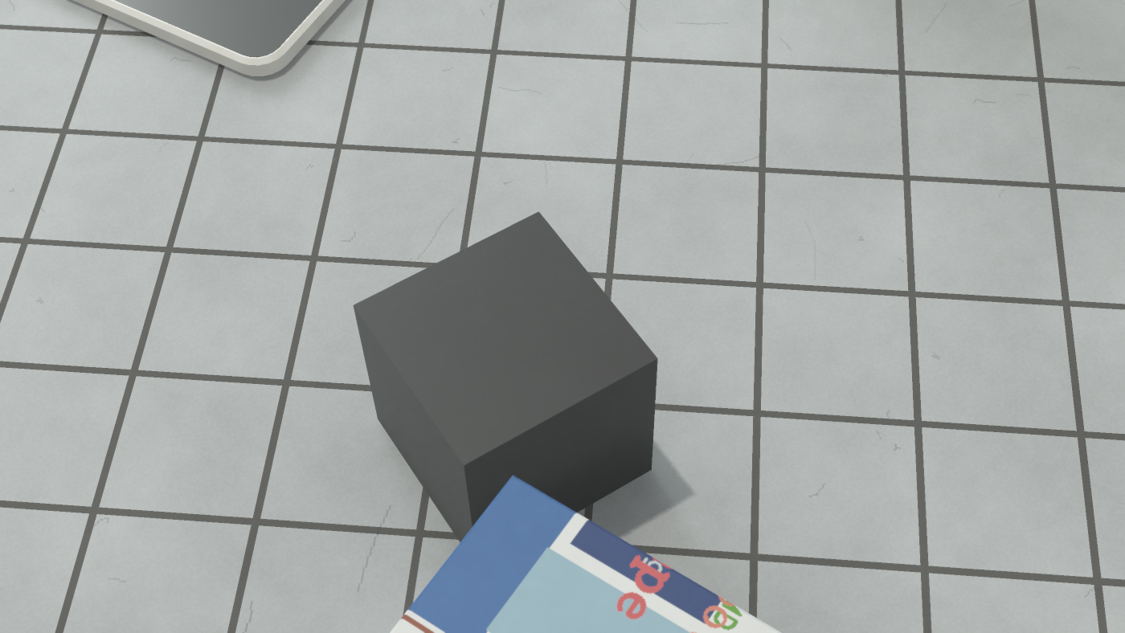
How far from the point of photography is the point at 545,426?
0.372 metres

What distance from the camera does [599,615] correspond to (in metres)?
0.325

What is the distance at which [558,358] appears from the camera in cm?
37.9

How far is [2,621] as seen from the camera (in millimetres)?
401

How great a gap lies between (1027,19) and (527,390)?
239 mm

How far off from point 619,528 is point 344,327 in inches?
3.92

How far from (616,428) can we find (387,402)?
2.37 inches

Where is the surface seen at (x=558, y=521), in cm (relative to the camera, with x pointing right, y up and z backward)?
(-0.1, -4.3, -33.7)

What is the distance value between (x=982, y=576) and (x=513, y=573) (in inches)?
5.40

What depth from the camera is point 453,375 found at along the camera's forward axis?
377mm

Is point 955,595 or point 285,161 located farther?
point 285,161

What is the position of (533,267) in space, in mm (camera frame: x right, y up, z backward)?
(-7, 12, -395)

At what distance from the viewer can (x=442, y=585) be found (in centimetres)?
32.9

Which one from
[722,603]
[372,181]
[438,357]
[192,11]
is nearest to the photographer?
[722,603]

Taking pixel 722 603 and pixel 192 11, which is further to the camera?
pixel 192 11

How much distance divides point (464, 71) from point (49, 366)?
15.6cm

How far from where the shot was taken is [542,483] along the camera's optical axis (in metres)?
0.392

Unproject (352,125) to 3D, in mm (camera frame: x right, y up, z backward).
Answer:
(-65, 59, -494)

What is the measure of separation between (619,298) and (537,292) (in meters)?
0.068

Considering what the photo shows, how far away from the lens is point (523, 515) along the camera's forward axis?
0.338 m

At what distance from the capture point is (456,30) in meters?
0.516

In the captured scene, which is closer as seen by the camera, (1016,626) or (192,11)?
(1016,626)

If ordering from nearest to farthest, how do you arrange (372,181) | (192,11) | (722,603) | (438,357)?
(722,603)
(438,357)
(372,181)
(192,11)
